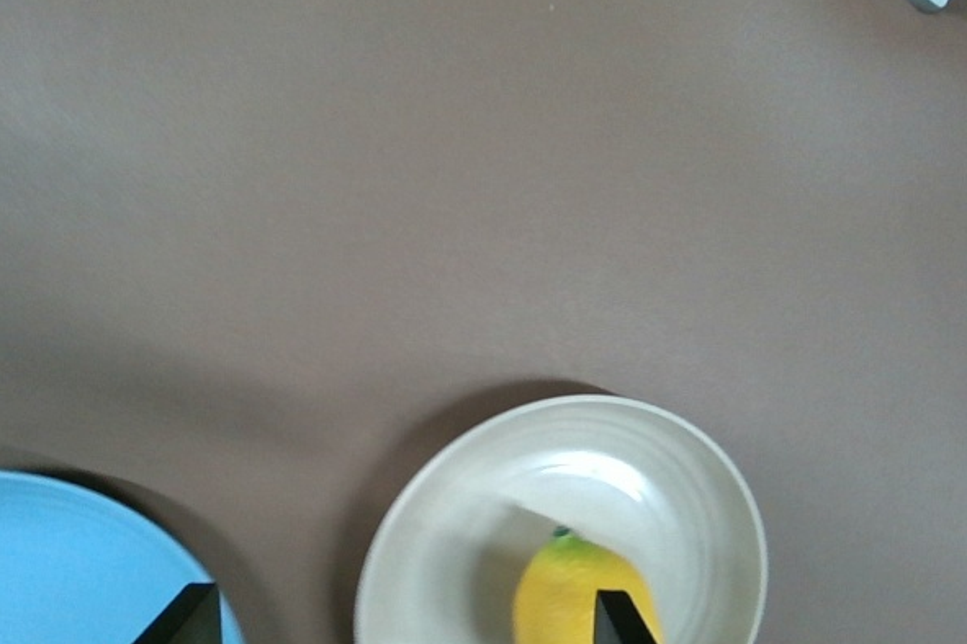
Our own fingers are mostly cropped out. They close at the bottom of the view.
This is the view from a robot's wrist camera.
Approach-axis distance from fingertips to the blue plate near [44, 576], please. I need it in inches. 3.7 in.
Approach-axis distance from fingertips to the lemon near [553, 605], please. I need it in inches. 3.4 in.
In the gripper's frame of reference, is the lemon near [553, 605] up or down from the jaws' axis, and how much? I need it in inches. Down by 1.4 in.
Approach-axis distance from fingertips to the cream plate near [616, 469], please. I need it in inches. 5.5 in.
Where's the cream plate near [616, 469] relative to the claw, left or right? Right.
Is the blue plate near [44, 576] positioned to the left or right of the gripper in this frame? Left.
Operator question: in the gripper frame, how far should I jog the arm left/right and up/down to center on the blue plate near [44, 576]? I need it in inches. Left by 6.2 in, down by 1.1 in.
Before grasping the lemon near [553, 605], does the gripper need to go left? No.
